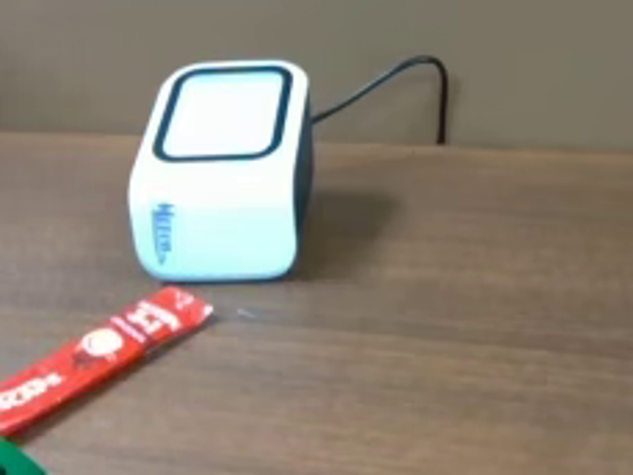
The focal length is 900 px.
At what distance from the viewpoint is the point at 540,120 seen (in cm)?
61.4

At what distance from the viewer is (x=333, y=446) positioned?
381 mm

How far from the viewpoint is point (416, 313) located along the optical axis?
0.458 m

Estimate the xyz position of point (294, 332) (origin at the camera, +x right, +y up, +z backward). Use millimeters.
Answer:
(-9, -47, -457)

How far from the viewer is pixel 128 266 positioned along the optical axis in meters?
0.538

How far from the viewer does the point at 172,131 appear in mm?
521

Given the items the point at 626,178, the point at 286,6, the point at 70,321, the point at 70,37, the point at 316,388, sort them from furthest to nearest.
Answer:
the point at 70,37 → the point at 286,6 → the point at 626,178 → the point at 70,321 → the point at 316,388

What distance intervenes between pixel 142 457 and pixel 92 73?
39.9 centimetres

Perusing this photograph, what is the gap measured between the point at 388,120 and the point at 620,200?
186 millimetres

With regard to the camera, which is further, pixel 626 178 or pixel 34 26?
pixel 34 26

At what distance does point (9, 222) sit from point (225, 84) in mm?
175

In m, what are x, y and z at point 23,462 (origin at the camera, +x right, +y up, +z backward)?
(-0.092, -0.072, -0.308)

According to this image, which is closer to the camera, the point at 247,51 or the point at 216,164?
the point at 216,164

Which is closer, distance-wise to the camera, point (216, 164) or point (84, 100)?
point (216, 164)

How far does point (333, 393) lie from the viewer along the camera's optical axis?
41.0 cm

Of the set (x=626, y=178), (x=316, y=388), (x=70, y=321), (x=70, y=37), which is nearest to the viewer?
(x=316, y=388)

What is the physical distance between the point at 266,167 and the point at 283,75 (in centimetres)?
8.1

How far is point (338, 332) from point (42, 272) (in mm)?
192

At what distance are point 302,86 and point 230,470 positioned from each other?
0.804ft

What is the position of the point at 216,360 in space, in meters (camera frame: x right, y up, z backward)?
(-0.046, -0.058, -0.446)

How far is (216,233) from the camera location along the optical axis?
0.491 metres

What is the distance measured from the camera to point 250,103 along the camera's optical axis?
52.9 centimetres

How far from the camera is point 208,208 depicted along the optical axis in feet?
1.595
